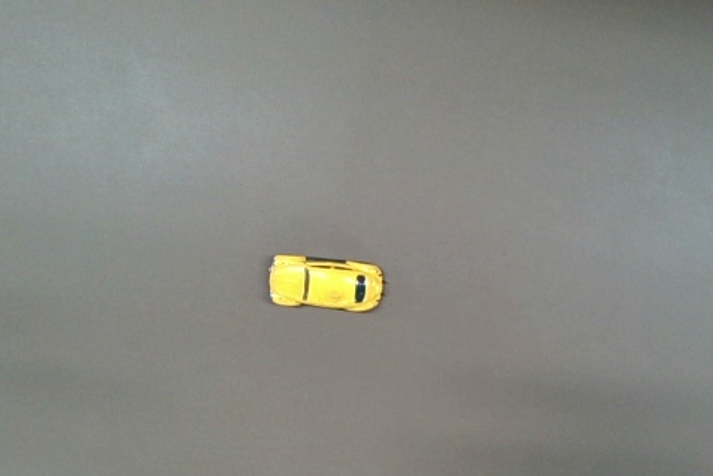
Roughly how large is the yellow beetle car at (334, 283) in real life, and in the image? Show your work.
Real span ≈ 10.5 cm
Edge pixels: (269, 278), (382, 288)
Span in the image = √((382 - 269)² + (288 - 278)²) = 113 px
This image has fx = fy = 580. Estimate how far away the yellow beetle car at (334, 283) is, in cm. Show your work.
Depth = focal length × real span / span in the image = 580 × 10.5 / 113 = 53.9 cm
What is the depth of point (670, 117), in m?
0.534
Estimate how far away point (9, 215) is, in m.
0.558
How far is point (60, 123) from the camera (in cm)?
54.3
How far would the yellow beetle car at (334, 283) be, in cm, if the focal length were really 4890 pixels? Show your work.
Depth = focal length × real span / span in the image = 4890 × 10.5 / 113 = 454.4 cm
